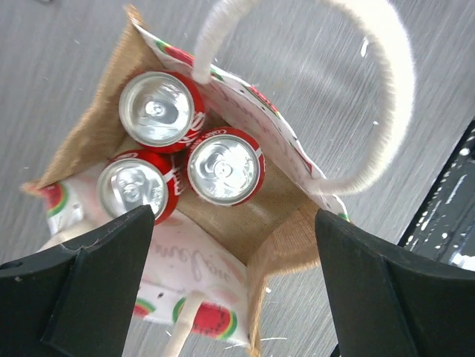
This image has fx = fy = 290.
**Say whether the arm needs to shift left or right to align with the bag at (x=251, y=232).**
right

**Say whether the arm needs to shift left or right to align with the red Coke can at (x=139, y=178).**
left

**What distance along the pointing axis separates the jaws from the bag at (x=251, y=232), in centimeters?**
about 9.0cm

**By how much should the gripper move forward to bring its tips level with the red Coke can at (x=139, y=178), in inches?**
about 2.3in

